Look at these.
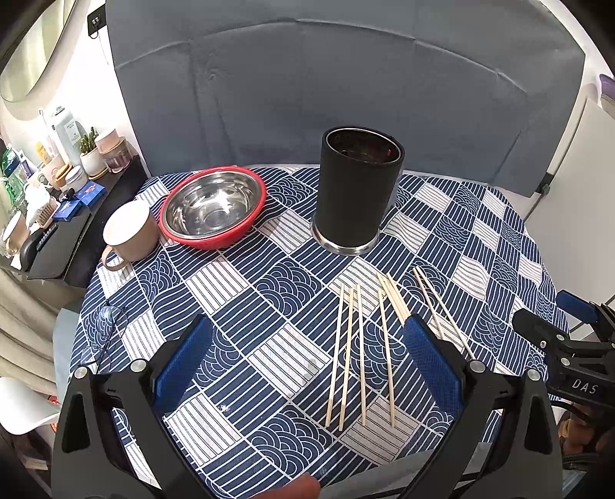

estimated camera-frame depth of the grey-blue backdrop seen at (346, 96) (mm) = 371
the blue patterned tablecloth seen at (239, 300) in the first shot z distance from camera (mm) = 314
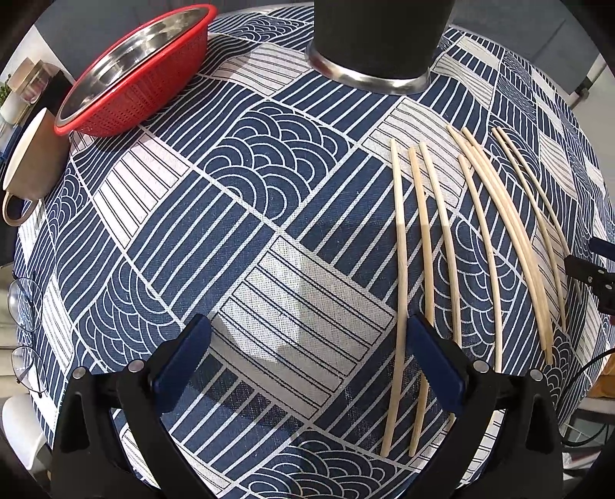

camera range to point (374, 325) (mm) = 113
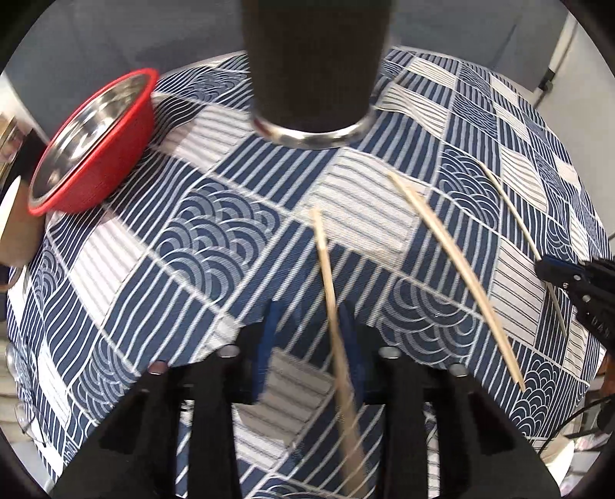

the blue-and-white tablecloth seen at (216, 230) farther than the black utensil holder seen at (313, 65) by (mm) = 36
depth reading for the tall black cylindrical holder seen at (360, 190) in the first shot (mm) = 276
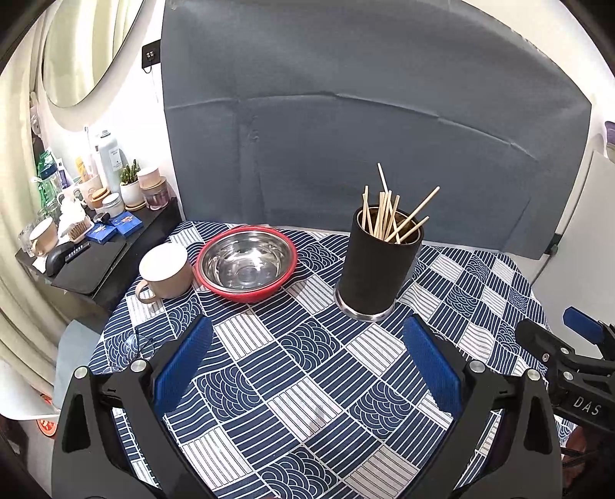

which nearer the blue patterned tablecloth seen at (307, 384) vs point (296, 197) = blue patterned tablecloth seen at (307, 384)
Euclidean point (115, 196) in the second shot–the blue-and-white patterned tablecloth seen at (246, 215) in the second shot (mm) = 114
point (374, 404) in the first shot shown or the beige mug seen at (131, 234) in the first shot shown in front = point (374, 404) in the first shot shown
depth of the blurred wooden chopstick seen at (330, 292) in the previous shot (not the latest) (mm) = 133
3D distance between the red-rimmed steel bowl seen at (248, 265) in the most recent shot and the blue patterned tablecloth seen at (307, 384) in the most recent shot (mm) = 249
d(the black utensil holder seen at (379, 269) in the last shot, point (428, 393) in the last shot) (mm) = 212
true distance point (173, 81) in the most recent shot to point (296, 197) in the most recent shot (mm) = 401
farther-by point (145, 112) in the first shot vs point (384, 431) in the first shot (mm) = 147
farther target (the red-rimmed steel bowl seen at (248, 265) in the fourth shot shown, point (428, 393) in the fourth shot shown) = red-rimmed steel bowl seen at (248, 265) in the fourth shot shown
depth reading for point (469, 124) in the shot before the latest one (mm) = 200
